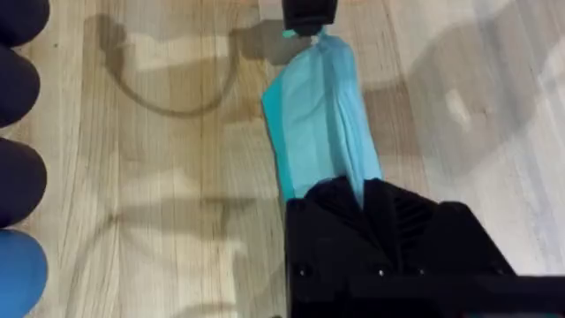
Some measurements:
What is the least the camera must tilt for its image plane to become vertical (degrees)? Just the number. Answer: 76
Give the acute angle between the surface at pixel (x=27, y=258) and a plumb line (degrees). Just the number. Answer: 10
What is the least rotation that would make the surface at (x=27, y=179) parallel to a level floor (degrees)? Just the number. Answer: 78
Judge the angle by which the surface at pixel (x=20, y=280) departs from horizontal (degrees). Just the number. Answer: 80
